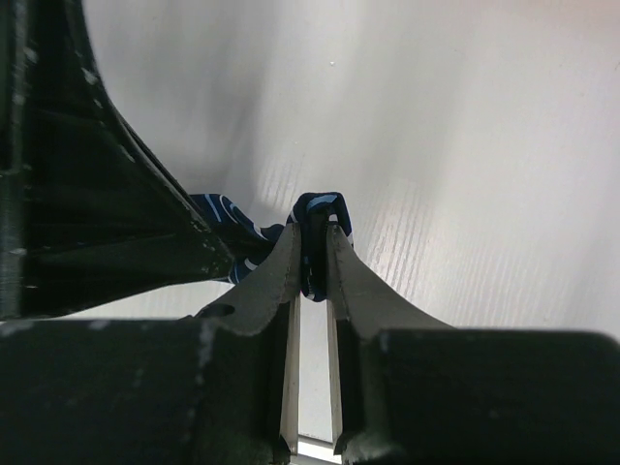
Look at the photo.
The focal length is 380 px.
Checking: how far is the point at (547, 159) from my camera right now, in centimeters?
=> 27.5 centimeters.
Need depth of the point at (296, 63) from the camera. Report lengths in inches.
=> 10.8 inches.
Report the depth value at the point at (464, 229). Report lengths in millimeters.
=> 268 millimeters.
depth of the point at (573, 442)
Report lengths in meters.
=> 0.036 meters.
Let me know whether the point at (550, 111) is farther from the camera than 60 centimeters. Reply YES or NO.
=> NO.
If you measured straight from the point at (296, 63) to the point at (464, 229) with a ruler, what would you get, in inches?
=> 6.5 inches.
